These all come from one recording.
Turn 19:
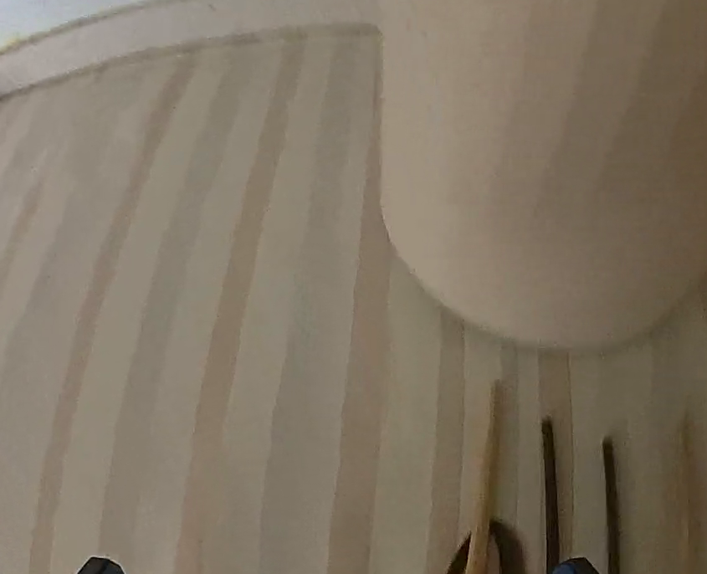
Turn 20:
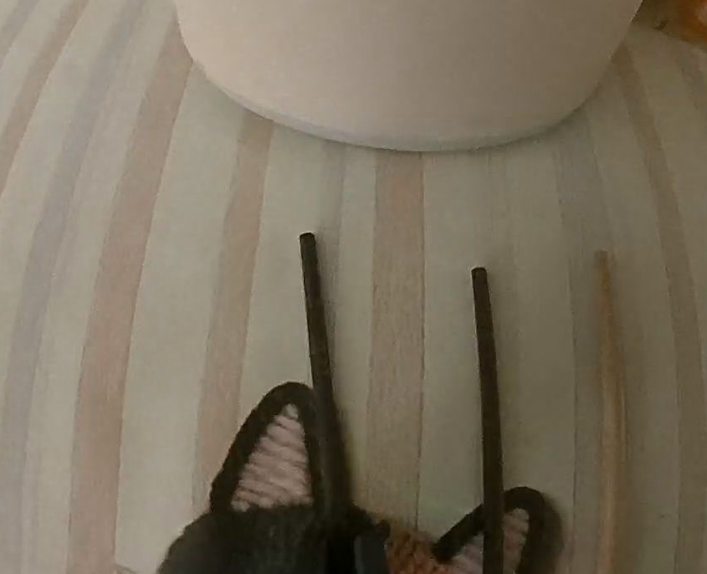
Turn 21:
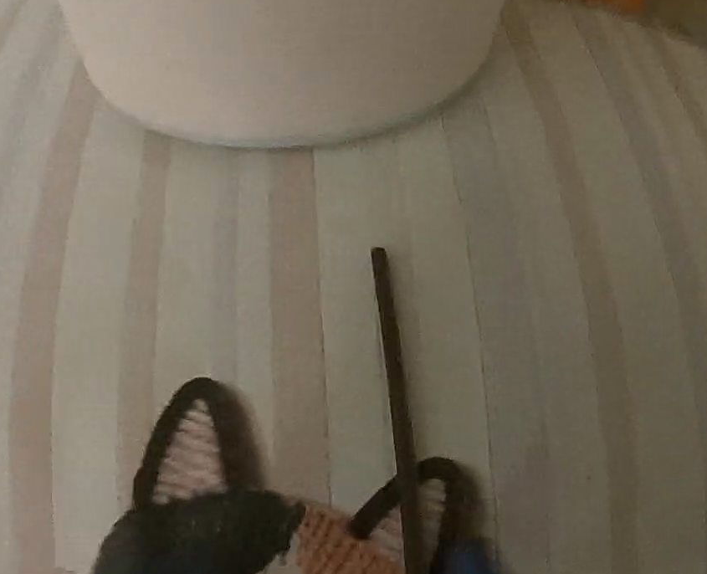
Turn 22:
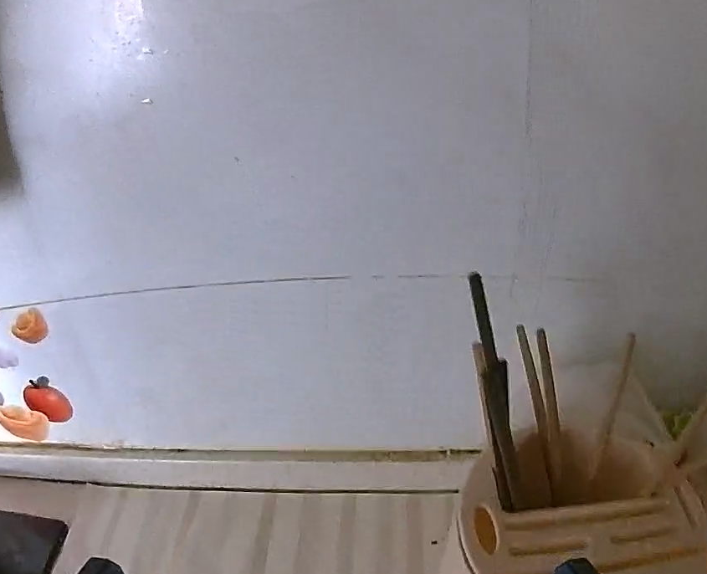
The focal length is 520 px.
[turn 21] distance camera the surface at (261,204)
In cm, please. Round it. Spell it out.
thirteen centimetres
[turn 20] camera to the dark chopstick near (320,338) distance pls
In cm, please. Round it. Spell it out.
eleven centimetres
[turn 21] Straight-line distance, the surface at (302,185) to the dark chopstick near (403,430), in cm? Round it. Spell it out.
seven centimetres
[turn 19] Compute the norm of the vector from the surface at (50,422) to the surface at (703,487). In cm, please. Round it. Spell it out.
twenty-seven centimetres
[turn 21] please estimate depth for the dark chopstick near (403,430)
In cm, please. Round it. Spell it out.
eleven centimetres
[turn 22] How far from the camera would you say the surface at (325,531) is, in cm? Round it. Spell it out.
thirty-eight centimetres
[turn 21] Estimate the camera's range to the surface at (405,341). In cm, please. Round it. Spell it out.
twelve centimetres
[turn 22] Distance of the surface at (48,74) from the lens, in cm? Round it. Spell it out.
twenty-six centimetres
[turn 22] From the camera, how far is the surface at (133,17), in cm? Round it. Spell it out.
twenty-four centimetres
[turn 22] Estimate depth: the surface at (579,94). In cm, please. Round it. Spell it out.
twenty-six centimetres
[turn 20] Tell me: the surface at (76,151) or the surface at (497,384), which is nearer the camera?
the surface at (497,384)
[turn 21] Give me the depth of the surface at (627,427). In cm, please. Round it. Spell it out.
eleven centimetres
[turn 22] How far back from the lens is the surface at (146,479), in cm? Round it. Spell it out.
forty-three centimetres
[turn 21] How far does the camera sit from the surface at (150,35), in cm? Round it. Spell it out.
twelve centimetres
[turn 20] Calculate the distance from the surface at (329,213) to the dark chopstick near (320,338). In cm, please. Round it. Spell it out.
three centimetres
